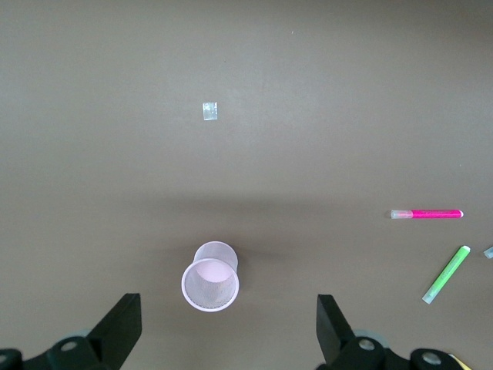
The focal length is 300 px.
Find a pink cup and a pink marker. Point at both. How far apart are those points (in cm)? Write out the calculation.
Pink cup: pixel (209, 276), depth ≈ 55.6 cm
Pink marker: pixel (425, 215), depth ≈ 55.0 cm
Gap across the image ≈ 41.6 cm
Depth gap = 55.6 − 55.0 = 0.6 cm
Distance = √(gap across the image² + depth gap²) = √(41.6² + 0.6²) = 41.6 cm
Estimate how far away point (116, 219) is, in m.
0.552
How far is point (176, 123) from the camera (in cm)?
52.6
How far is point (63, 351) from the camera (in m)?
0.101
